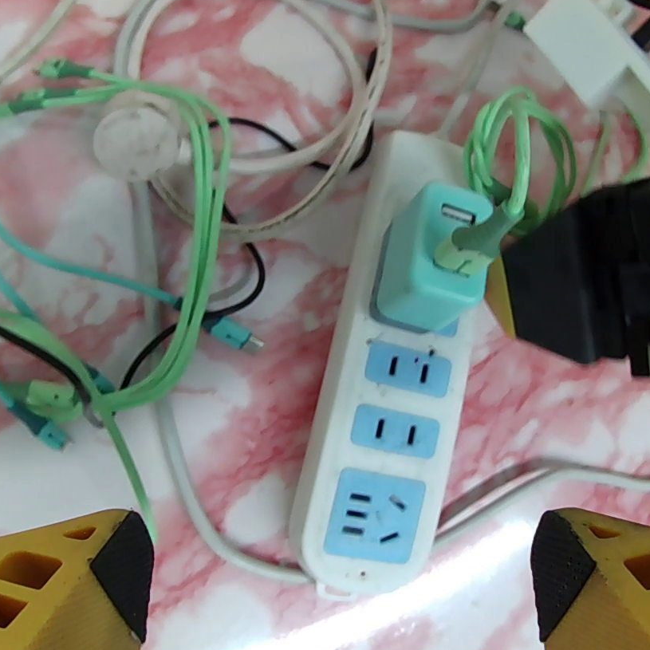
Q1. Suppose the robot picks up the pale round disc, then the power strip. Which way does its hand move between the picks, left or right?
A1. right

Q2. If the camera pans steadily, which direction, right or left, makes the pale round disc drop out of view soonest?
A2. right

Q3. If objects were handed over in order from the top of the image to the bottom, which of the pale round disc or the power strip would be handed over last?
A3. the power strip

